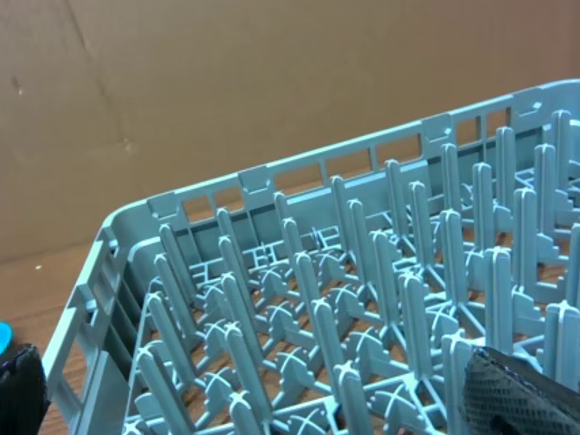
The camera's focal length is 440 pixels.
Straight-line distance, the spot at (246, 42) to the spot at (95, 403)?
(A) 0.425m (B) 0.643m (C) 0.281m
(A) 0.425m
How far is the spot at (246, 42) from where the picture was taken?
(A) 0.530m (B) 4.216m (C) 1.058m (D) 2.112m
(A) 0.530m
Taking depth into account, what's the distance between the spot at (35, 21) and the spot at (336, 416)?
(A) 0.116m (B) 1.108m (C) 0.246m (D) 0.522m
(D) 0.522m
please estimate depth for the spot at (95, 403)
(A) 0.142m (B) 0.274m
(B) 0.274m
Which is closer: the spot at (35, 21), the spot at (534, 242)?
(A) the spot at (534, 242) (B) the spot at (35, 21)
(A) the spot at (534, 242)
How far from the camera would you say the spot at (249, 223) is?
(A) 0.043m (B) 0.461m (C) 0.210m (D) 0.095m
(B) 0.461m
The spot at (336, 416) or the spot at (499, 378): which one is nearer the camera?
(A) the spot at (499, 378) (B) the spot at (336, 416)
(A) the spot at (499, 378)
